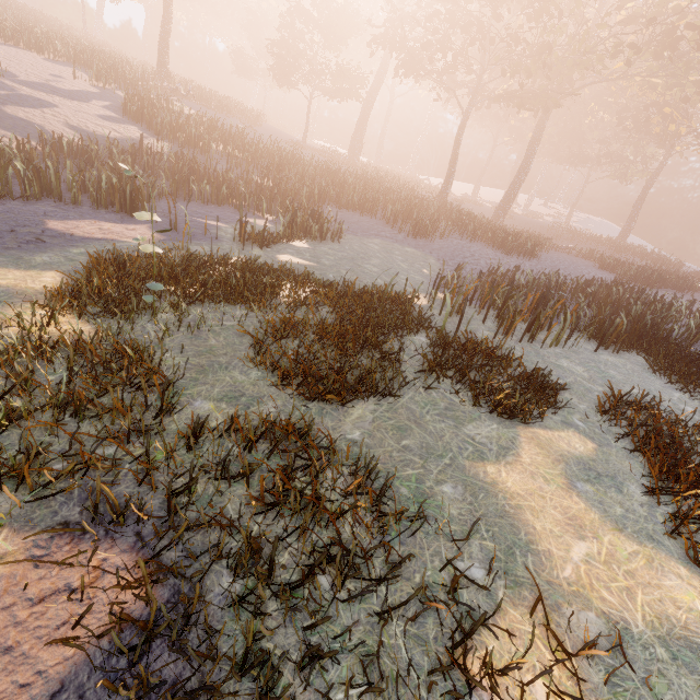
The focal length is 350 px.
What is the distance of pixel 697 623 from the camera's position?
10.5ft

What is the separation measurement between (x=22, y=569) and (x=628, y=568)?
5.37m

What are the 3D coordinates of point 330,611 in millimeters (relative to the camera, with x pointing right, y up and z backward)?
(-147, -2010, -2686)

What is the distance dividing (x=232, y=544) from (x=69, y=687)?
1182 mm

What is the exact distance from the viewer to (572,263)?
93.0 feet

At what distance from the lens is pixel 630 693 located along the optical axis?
8.54 ft

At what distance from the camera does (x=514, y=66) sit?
24359 mm

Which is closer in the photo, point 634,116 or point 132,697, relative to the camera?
point 132,697

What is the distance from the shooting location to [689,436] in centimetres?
601

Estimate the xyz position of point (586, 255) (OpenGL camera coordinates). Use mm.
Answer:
(23320, 9317, -34469)

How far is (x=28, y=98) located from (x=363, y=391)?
2337 cm

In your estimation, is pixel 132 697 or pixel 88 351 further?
pixel 88 351

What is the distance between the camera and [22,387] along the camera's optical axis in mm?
3906

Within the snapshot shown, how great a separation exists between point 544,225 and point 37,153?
174 ft

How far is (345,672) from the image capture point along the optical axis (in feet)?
7.83

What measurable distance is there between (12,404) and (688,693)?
6493mm

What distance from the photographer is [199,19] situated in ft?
230

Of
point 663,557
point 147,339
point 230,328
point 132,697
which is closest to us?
point 132,697

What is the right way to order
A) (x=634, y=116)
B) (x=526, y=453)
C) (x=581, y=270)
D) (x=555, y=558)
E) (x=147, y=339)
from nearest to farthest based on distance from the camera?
(x=555, y=558)
(x=526, y=453)
(x=147, y=339)
(x=581, y=270)
(x=634, y=116)

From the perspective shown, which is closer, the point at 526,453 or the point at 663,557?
the point at 663,557

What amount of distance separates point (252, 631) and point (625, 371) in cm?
1020

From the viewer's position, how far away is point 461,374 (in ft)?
20.3

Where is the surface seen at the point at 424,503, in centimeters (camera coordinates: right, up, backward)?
(80, -164, -373)
